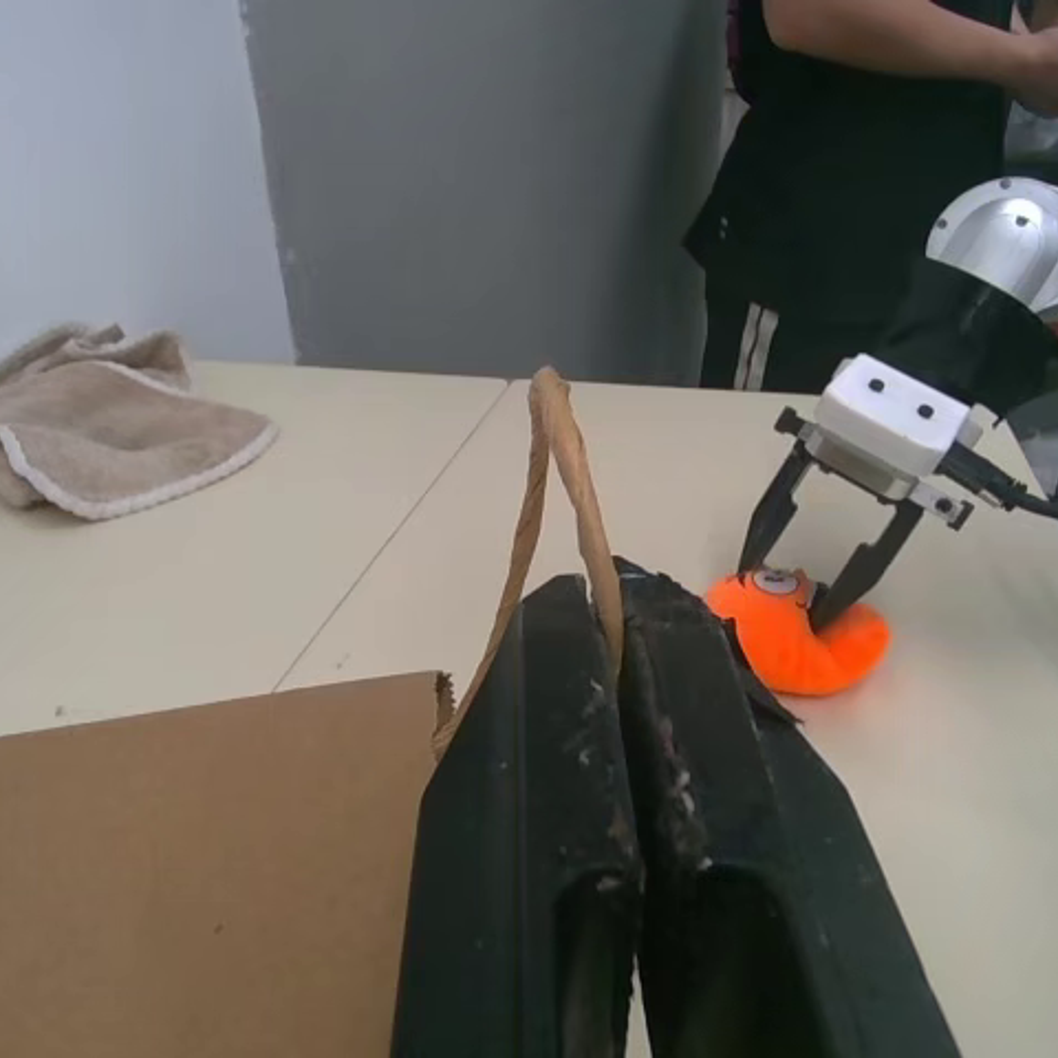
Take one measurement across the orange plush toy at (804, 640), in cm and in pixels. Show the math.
True size ≈ 8.1 cm
Opposite edges: (710, 592), (867, 673)
Apparent size = √((867 − 710)² + (673 − 592)²) = 177 px
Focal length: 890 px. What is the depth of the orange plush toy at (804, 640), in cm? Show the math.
Depth = focal length × true size ÷ apparent size = 890 × 8.1 ÷ 177 = 40.7 cm
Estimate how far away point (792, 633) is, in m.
0.404
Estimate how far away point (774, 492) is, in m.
0.416
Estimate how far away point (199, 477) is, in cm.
65.1
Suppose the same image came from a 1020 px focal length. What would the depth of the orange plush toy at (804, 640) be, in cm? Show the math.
Depth = focal length × true size ÷ apparent size = 1020 × 8.1 ÷ 177 = 46.7 cm
